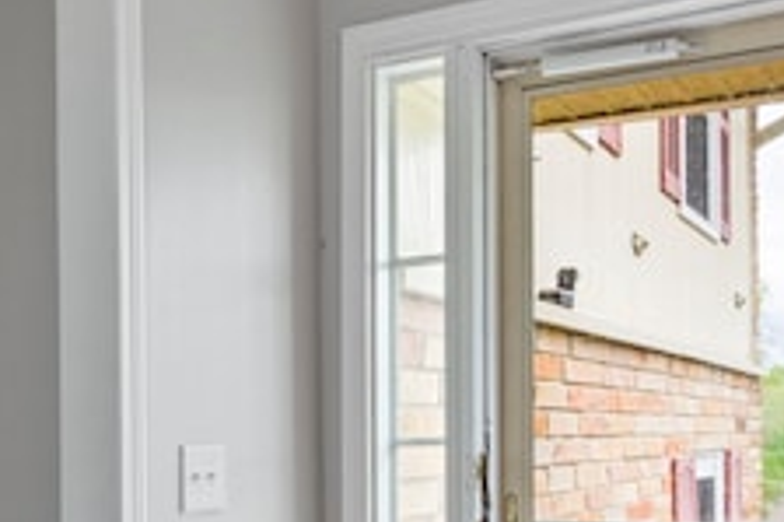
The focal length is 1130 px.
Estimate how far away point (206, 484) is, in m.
2.023
